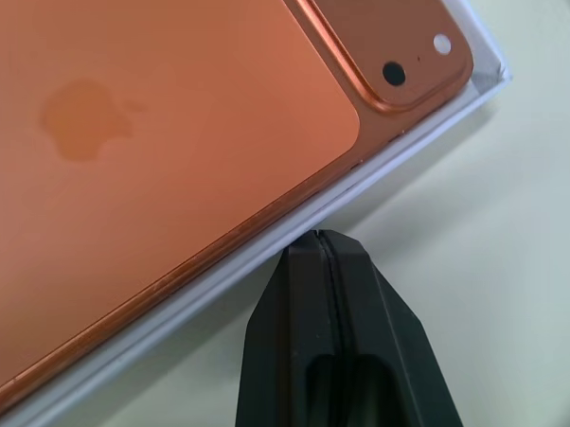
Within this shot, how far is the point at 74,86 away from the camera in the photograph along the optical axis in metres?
0.079

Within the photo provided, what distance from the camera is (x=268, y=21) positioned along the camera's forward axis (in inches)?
3.51

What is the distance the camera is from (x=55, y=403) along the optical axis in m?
0.070

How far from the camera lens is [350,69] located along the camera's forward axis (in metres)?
0.091

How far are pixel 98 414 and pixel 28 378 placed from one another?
22 millimetres

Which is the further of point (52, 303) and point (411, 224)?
point (411, 224)

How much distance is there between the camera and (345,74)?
0.299 feet

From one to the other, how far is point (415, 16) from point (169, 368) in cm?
11.0

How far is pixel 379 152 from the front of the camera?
92mm

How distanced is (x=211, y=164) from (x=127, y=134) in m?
0.019

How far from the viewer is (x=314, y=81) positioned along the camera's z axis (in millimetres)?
89

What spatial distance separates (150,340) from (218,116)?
5.0 centimetres

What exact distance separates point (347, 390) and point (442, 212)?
71 mm

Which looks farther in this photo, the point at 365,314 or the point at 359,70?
the point at 359,70

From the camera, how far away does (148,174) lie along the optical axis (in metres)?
0.079

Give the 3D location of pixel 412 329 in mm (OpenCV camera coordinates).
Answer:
(22, 20, 64)

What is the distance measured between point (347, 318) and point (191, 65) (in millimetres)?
64

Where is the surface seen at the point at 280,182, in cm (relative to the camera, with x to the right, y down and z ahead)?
(-0.1, -0.7, 8.5)

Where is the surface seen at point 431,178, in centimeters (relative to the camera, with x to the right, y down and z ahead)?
(4.5, -1.1, 11.4)

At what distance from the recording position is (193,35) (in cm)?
8.5
